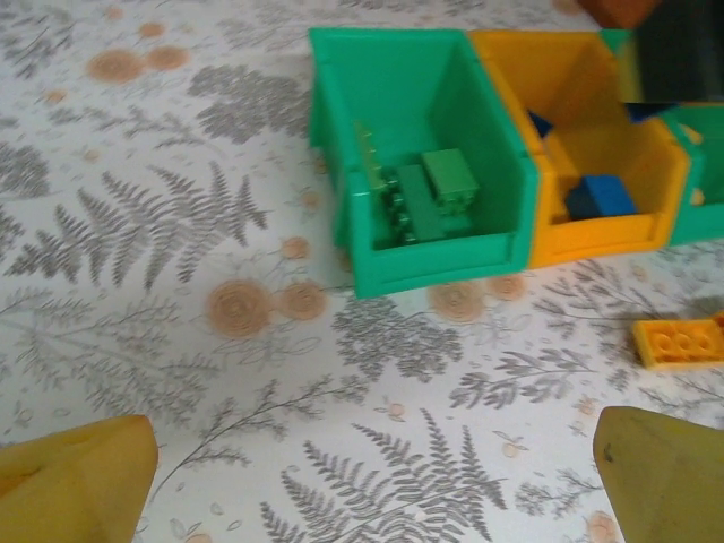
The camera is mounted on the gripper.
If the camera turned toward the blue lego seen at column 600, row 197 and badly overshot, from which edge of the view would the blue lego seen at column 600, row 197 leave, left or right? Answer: left
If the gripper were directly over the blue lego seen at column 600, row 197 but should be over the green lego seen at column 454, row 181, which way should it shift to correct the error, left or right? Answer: left
